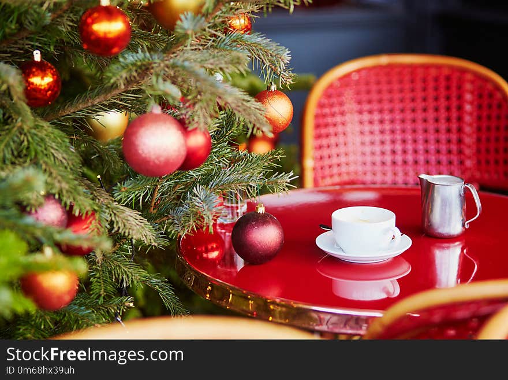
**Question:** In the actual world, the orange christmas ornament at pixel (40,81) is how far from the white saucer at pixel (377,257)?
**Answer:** 1.8 feet

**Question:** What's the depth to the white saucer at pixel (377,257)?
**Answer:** 4.7 feet

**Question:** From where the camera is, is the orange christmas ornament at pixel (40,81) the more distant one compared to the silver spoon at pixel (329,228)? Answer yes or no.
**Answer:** no

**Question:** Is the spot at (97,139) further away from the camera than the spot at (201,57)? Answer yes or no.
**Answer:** yes

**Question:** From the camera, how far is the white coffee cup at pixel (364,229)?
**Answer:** 4.7 feet

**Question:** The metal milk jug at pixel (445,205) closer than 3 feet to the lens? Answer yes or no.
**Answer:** no

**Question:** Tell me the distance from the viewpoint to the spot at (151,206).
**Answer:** 4.9 feet

